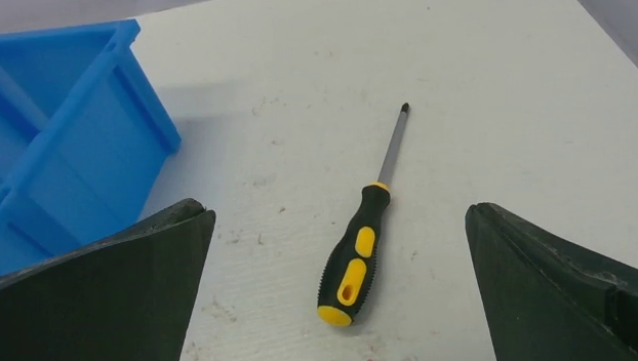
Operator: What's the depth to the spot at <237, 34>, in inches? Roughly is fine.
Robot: 20 in
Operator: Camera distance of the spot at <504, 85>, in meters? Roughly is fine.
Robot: 0.37 m
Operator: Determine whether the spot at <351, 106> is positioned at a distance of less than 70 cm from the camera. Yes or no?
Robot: yes
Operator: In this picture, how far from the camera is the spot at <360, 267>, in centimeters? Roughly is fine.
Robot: 27 cm
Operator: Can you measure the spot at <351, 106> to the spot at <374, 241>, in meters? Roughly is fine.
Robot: 0.15 m
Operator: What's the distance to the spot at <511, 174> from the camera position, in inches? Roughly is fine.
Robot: 12 in
